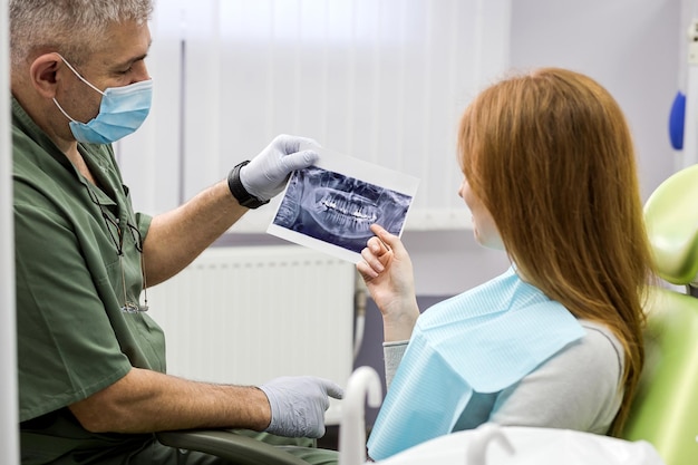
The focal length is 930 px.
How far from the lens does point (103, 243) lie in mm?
1542

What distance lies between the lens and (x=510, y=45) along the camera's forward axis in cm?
288

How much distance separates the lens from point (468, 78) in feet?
9.05

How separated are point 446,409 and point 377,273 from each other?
1.15 feet

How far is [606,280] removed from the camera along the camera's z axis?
121 cm

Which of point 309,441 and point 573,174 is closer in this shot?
point 573,174

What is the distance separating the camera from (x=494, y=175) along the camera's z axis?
121 cm

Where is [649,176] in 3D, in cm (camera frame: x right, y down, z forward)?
(99, -18, 305)

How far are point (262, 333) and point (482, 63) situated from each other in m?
1.03

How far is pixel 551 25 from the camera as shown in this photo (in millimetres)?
2906

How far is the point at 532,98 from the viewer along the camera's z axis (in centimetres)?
119

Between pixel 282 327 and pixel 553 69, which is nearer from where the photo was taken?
pixel 553 69

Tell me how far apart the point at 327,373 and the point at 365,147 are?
0.68 meters

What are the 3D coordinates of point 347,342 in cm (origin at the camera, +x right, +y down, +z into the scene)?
(-1, 33, 278)

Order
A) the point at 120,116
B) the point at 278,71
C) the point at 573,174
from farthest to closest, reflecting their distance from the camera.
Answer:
the point at 278,71 > the point at 120,116 > the point at 573,174

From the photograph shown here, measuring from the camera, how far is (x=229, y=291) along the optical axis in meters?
2.64

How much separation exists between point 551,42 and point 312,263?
3.38ft

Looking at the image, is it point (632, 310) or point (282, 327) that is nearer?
point (632, 310)

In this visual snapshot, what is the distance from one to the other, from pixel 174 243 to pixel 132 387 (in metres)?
0.52

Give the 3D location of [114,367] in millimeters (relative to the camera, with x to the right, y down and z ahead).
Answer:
(-349, 201, 1376)

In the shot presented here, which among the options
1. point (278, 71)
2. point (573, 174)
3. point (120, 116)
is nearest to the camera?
point (573, 174)

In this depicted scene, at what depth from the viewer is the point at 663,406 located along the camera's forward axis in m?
1.18

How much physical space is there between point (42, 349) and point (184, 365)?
51.3 inches
